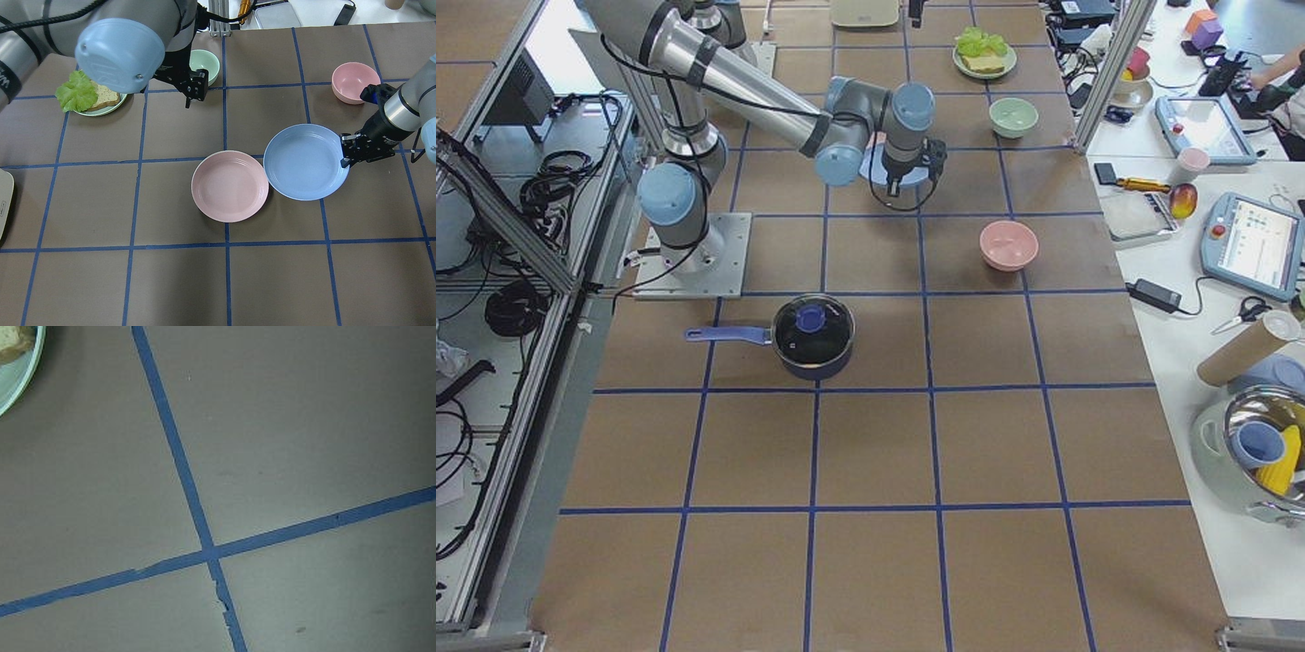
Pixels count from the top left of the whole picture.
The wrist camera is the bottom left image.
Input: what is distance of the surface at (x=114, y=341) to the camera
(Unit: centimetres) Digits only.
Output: 46.2
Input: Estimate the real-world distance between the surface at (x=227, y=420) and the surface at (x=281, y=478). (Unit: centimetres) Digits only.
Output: 5.9
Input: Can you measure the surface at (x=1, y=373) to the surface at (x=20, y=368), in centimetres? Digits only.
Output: 1.8
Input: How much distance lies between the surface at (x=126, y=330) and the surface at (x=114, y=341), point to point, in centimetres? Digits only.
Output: 1.3
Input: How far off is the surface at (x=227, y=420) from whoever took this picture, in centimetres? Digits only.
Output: 44.6
